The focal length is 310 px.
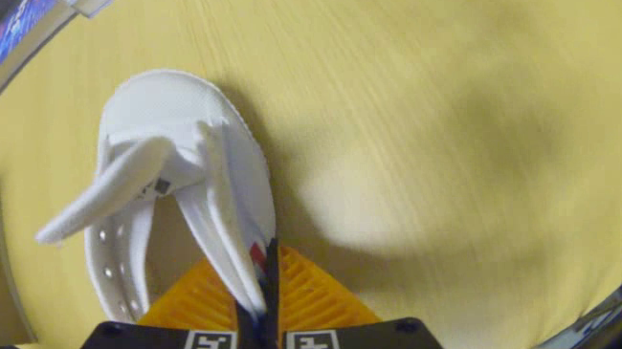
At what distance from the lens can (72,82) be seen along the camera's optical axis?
247 mm

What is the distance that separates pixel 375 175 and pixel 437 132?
1.78 inches

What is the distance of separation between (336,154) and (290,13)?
121mm

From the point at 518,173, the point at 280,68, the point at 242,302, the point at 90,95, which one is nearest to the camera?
the point at 242,302

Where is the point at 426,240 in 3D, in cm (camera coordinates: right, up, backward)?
(6.4, -4.3, -16.2)

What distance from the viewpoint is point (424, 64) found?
0.562 ft

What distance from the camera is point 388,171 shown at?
0.171 metres

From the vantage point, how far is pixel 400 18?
0.580 feet

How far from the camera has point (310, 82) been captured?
0.611ft

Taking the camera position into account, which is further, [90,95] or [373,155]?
[90,95]

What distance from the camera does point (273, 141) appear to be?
18.7 centimetres

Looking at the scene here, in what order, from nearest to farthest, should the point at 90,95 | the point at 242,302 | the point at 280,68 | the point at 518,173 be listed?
the point at 242,302 → the point at 518,173 → the point at 280,68 → the point at 90,95

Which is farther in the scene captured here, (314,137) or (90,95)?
(90,95)

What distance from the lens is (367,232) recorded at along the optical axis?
0.169 m

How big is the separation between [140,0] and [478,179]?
1.148ft

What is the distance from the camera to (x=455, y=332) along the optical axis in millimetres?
150

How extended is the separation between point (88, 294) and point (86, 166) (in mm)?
135

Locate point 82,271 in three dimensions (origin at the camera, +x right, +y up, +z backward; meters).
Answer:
(-0.193, -0.109, -0.212)

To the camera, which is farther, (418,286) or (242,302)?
(418,286)

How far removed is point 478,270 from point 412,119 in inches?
4.20

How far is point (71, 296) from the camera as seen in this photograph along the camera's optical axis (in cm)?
21.2

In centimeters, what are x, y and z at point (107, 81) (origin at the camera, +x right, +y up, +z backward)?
(-18.6, 9.4, -23.3)

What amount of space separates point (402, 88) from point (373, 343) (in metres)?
0.152
